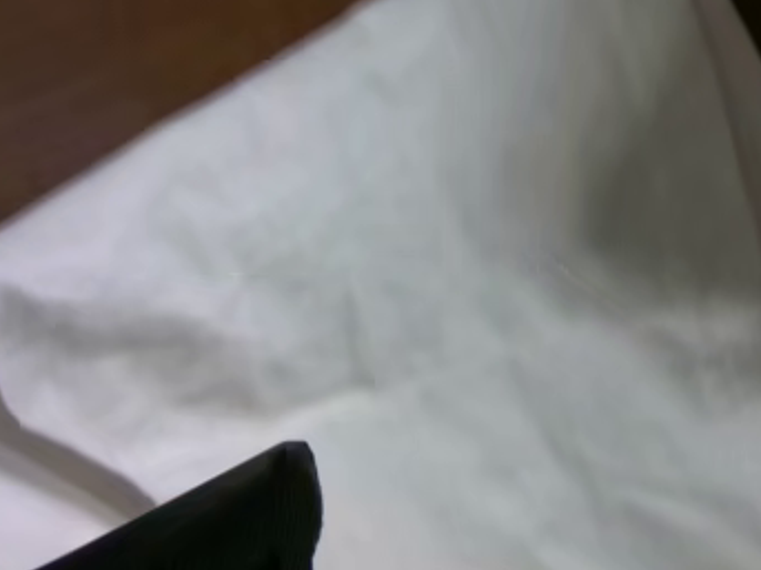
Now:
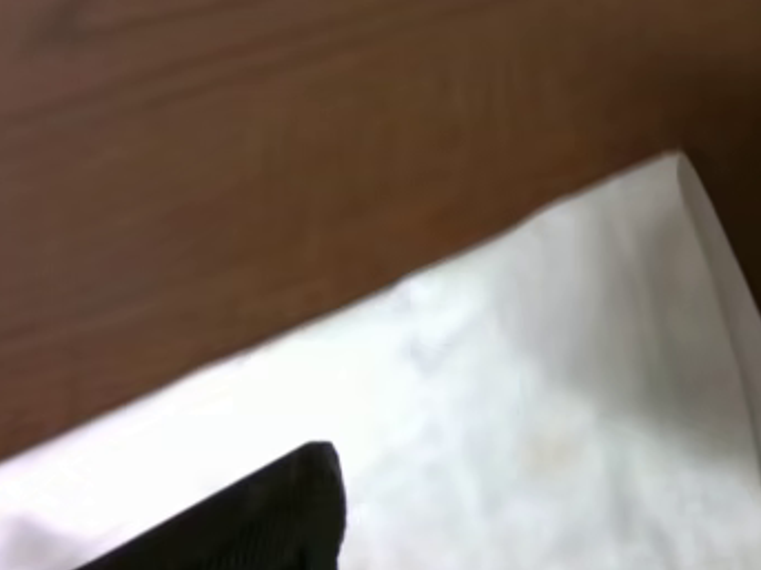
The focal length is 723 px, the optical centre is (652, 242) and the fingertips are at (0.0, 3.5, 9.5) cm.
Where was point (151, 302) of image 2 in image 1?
[92, 69]
